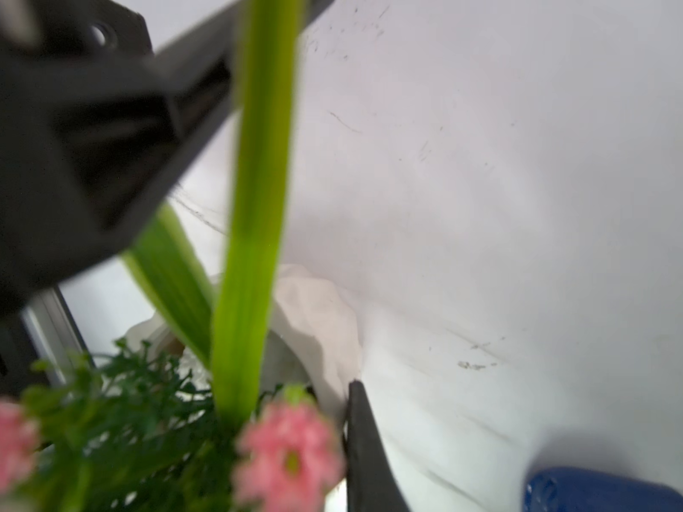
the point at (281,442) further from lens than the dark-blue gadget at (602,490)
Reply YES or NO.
NO
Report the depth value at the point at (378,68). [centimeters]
16.1 cm
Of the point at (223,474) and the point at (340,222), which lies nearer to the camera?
the point at (223,474)
